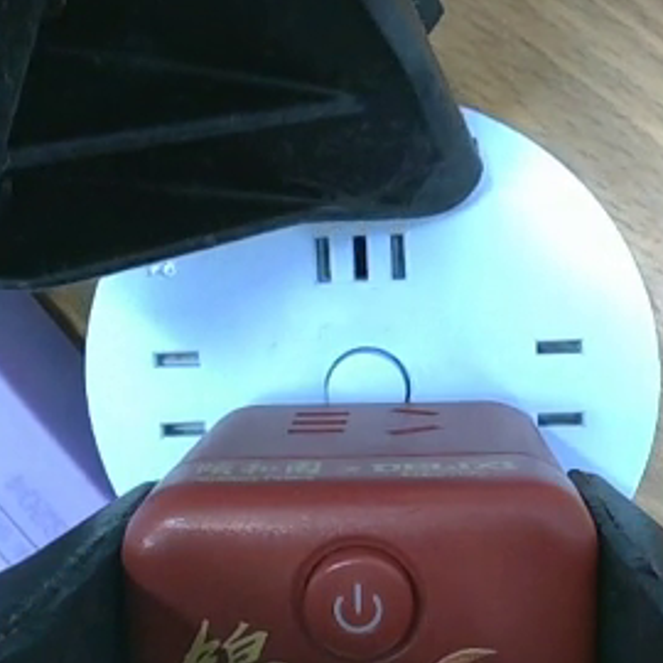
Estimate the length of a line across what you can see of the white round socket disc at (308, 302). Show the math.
True size ~ 9.2 cm
Opposite edges: (94, 302), (647, 302)
Size in the image = 647 - 94 = 553 px
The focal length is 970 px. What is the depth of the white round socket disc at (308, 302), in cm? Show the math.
Distance = focal length * true size / size in the image = 970 * 9.2 / 553 = 16.1 cm
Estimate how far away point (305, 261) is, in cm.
16.0
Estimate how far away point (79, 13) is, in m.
0.095
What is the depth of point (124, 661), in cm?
12.0
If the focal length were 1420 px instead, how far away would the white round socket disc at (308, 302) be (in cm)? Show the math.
Distance = focal length * true size / size in the image = 1420 * 9.2 / 553 = 23.6 cm
